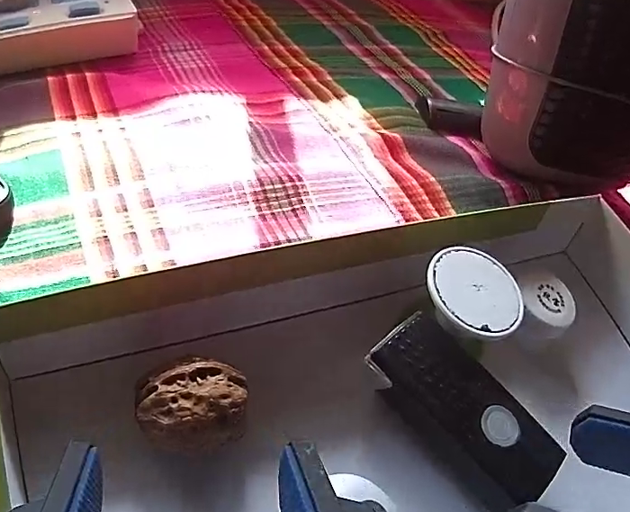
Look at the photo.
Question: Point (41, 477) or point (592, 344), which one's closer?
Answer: point (41, 477)

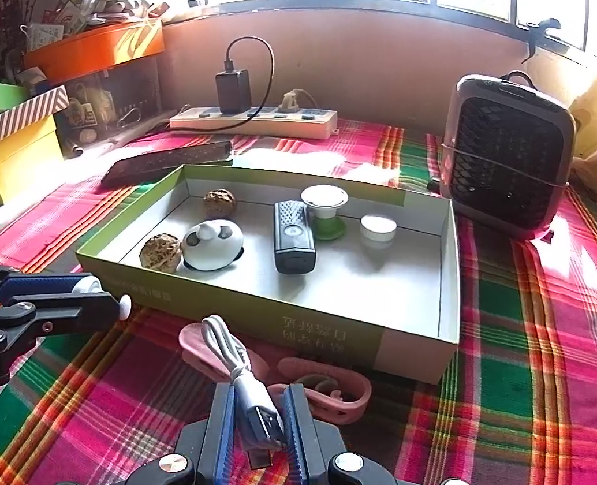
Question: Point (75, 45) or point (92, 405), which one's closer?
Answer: point (92, 405)

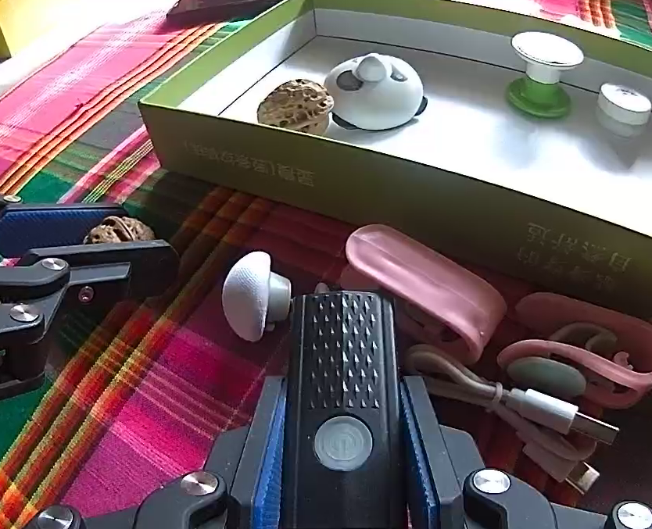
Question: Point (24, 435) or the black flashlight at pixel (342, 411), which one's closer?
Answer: black flashlight at pixel (342, 411)

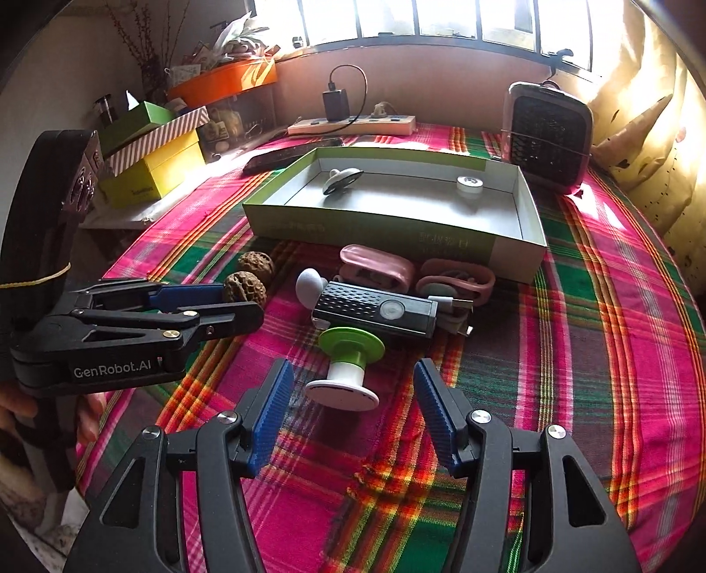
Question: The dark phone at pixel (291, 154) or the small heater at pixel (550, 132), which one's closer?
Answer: small heater

